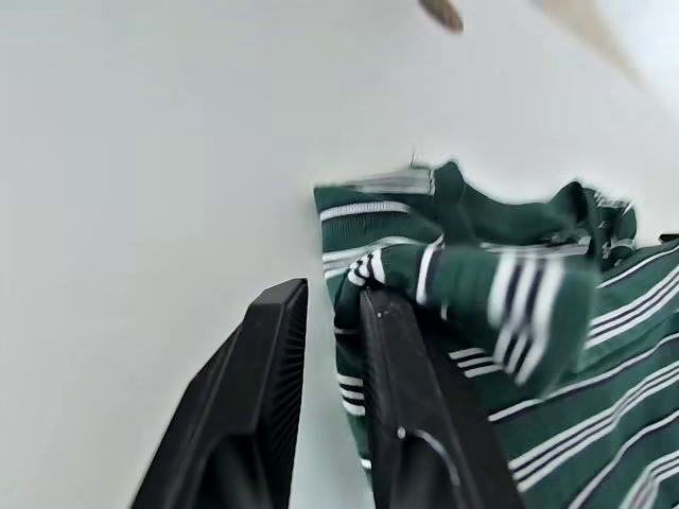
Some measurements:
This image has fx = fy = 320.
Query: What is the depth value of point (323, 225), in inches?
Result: Somewhere near 5.2 inches.
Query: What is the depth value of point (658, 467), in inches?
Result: Somewhere near 6.9 inches.
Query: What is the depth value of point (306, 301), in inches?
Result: Somewhere near 3.4 inches.
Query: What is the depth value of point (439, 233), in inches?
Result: Somewhere near 6.1 inches.
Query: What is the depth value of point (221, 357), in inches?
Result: Somewhere near 2.4 inches.
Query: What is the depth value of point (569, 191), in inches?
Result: Somewhere near 9.1 inches.
